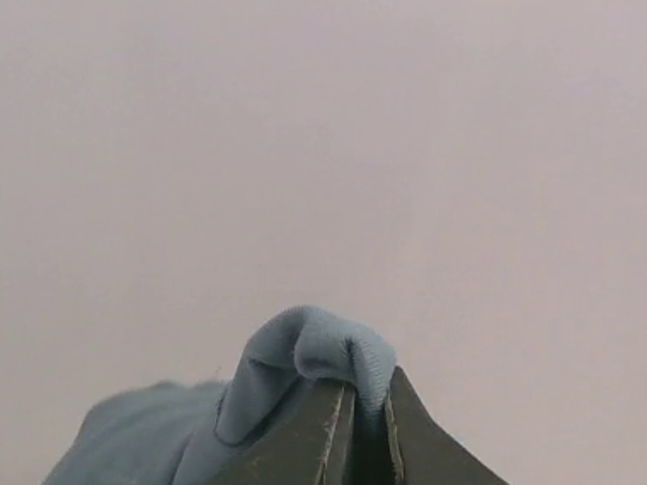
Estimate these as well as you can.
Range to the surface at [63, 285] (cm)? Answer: Its depth is about 40.5 centimetres.
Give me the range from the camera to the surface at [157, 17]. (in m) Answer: About 0.341 metres from the camera.
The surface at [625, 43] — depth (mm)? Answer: I'd say 386 millimetres.
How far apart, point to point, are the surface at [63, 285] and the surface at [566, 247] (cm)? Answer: My estimate is 32.7 centimetres.
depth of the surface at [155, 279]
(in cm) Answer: 41.5 centimetres or so.
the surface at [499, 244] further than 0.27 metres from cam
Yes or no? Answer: Yes.
